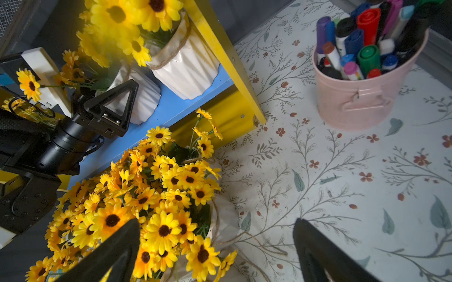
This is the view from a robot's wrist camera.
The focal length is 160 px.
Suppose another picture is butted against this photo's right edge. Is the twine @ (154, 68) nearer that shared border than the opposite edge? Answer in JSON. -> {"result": "no"}
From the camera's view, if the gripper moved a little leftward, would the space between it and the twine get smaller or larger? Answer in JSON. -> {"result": "smaller"}
